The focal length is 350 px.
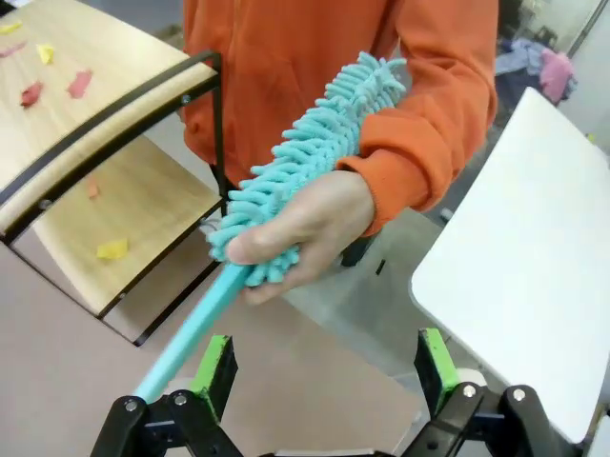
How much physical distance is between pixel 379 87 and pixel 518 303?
56.8cm

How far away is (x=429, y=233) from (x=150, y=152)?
1595mm

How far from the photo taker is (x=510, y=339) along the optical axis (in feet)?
1.84

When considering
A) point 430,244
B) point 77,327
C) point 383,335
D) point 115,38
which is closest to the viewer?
point 115,38

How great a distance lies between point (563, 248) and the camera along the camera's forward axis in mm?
706

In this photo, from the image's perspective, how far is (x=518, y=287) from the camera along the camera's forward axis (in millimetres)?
622

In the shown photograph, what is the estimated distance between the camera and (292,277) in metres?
0.22

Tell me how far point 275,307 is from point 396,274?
1195mm

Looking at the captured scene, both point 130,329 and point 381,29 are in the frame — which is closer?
point 381,29

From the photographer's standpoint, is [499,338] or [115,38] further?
[499,338]

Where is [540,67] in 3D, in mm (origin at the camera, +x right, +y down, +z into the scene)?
(1048, -751, 1133)

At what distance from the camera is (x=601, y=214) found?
83.1cm

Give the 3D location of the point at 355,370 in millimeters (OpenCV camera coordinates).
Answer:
(76, 205, 489)

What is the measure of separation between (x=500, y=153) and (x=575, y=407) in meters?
0.65

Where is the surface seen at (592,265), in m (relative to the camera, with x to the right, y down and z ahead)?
(0.795, 0.081, 0.708)

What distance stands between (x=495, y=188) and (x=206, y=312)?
756mm

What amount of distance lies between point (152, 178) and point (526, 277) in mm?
736

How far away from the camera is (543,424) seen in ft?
0.22

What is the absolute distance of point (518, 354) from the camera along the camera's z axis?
0.55 m

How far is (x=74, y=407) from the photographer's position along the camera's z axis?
0.38m

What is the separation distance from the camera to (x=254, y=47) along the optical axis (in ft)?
1.41

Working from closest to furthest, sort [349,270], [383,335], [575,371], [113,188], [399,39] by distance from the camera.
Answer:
[399,39], [113,188], [575,371], [383,335], [349,270]

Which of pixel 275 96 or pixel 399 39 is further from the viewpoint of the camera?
pixel 275 96
